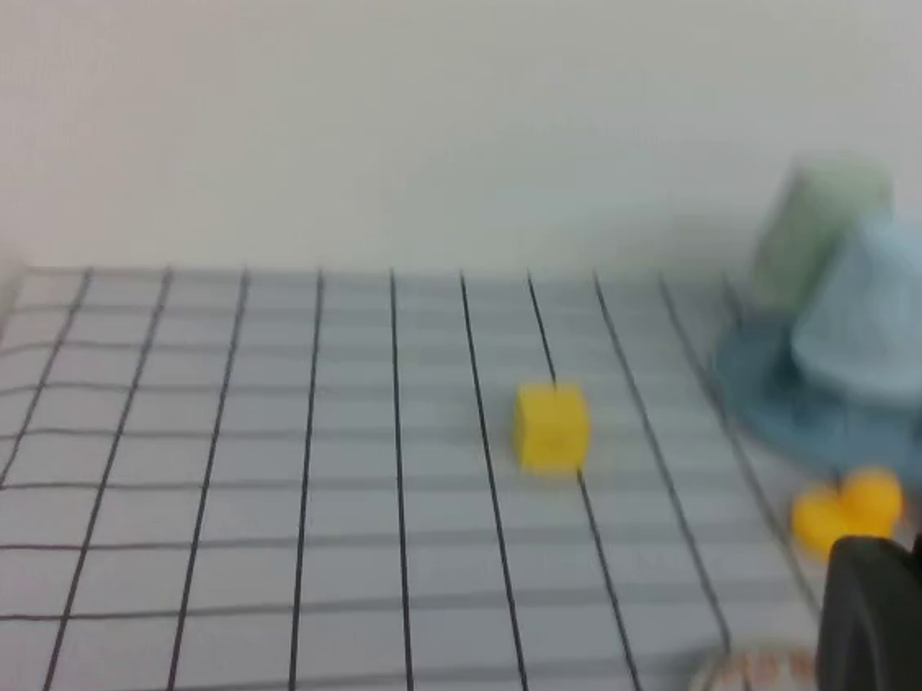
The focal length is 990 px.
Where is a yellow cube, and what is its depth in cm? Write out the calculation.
Position in the image: (553, 425)
Endpoints: (549, 475), (553, 383)
Apparent span = sqrt((553 - 549)^2 + (475 - 383)^2) = 92 px
Actual span ≈ 5.1 cm
Depth = focal length * actual span / apparent span = 990 * 5.1 / 92 = 54.9 cm
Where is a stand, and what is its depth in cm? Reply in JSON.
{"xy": [769, 402], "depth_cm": 63.3}
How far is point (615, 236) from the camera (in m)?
0.696
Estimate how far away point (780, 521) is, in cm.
54.8
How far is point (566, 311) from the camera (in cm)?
71.5
